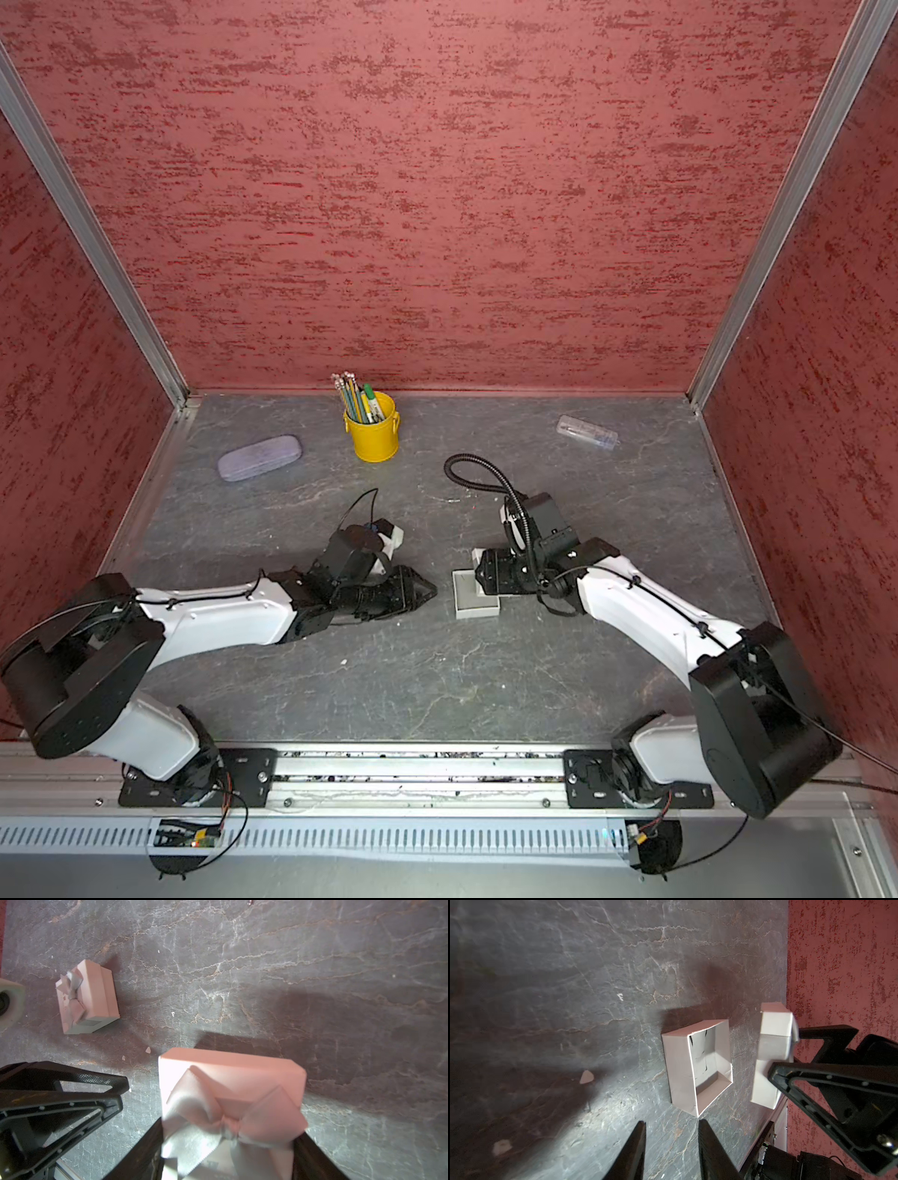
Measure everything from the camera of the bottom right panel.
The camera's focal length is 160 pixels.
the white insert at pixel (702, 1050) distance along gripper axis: 93 mm.
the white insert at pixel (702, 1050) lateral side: Right.
